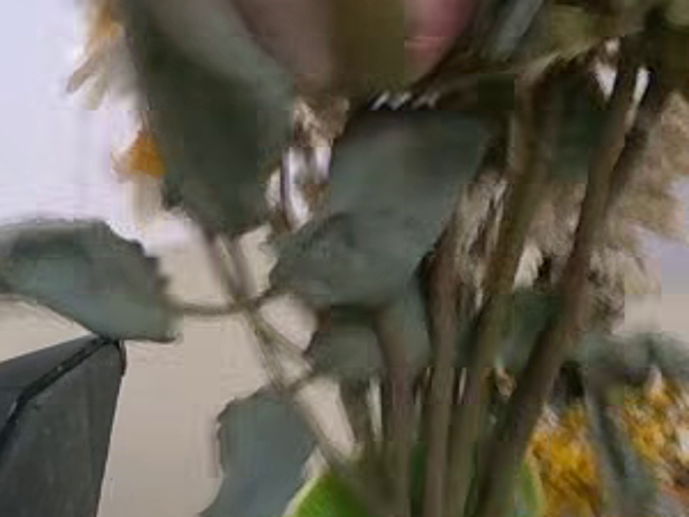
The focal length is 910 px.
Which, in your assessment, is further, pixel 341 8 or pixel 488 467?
pixel 488 467

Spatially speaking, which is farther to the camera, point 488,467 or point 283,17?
point 488,467

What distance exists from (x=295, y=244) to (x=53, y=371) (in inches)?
1.30

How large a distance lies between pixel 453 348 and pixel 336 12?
0.049 meters

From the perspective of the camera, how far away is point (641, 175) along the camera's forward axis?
5.10 inches

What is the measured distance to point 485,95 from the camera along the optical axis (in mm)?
109

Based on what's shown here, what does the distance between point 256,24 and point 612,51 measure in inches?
1.81

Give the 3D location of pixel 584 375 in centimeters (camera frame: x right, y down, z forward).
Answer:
(4.0, 2.0, 15.0)

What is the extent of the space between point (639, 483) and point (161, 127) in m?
0.102

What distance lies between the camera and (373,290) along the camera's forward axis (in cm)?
11.0

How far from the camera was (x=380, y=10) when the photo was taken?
9.4cm

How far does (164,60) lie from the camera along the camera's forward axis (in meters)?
0.100

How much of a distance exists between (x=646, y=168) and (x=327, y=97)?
0.052m

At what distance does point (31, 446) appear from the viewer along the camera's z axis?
7.5 centimetres

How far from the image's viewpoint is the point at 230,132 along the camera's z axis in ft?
0.343

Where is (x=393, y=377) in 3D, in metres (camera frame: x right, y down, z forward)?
(0.007, 0.016, 0.119)

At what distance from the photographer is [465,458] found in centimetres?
12.5

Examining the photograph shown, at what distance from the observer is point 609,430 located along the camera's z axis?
0.152 m

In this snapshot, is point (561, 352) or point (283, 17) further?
point (561, 352)

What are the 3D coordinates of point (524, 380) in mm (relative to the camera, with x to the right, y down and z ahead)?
(26, 17, 128)

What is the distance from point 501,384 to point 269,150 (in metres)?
0.049
